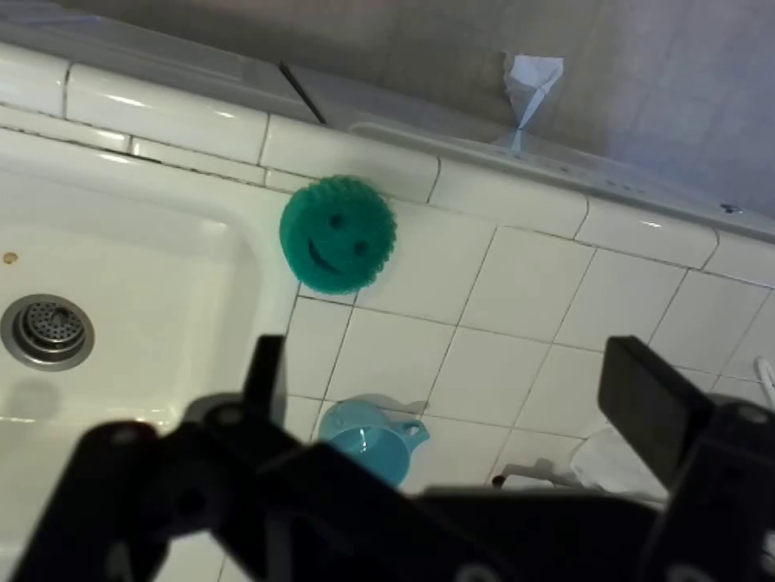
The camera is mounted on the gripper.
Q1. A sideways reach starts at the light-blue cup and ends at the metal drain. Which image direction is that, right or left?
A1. Left.

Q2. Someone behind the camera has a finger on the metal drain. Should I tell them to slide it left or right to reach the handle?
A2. Right.

